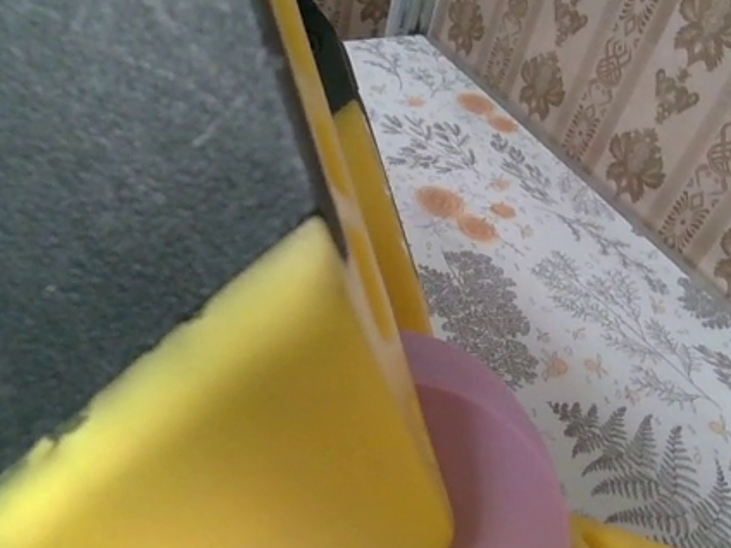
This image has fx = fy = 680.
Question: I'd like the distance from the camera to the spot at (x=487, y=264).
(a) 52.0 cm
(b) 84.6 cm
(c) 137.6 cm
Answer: a

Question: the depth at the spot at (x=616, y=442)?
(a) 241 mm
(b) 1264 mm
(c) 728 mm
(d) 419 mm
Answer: d

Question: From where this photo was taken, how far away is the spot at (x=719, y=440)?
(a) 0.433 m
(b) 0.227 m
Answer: a

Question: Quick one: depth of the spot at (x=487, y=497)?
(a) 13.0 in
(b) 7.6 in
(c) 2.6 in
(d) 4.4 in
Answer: c

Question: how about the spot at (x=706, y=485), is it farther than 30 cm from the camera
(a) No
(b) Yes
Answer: b

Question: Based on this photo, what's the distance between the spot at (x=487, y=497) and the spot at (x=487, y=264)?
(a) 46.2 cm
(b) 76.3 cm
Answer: a

